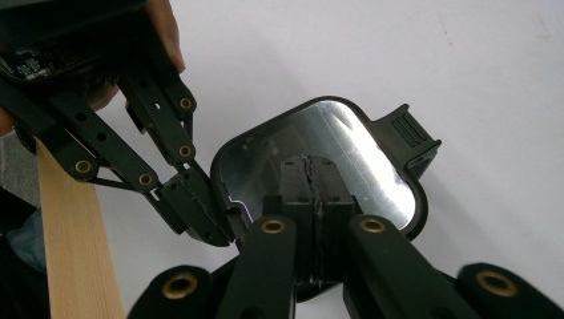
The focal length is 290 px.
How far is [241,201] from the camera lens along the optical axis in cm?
10.2

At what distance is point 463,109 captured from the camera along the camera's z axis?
8.70 inches

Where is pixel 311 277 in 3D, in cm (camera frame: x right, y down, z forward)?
(0.8, 3.2, 7.9)

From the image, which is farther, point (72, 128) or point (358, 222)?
point (72, 128)

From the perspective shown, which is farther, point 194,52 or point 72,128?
point 194,52

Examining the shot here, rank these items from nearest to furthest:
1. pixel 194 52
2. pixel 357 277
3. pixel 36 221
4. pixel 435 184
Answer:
1. pixel 357 277
2. pixel 435 184
3. pixel 194 52
4. pixel 36 221

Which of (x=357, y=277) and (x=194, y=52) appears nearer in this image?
(x=357, y=277)

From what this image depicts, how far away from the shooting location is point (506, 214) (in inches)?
7.31

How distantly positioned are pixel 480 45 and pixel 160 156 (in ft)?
0.939

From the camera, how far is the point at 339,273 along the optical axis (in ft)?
0.255

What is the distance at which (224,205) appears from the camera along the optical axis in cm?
10.3

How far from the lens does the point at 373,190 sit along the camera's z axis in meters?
0.096

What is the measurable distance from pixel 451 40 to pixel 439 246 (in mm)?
180

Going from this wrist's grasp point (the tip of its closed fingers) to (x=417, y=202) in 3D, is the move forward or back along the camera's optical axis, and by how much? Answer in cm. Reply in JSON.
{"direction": "back", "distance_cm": 1.9}

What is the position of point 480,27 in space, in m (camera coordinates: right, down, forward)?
(0.176, -0.116, 0.253)

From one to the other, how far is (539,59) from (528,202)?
0.127 metres

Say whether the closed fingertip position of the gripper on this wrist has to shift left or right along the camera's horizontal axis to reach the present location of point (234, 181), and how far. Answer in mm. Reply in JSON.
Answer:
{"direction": "left", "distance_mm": 26}

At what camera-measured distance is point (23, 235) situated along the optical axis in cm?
32.5

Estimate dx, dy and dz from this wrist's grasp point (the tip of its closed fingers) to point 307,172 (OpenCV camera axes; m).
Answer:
(0.000, -0.002, -0.017)

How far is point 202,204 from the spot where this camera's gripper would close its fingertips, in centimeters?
5.0

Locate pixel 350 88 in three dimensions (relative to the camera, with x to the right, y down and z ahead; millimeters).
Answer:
(58, -59, 242)

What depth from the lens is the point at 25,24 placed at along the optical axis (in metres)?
0.086

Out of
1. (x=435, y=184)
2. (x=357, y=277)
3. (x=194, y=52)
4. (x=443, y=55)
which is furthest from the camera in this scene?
(x=194, y=52)

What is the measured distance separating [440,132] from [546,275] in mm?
106

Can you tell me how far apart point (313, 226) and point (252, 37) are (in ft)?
0.815

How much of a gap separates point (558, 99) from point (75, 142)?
0.307 metres

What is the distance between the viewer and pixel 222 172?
112 mm
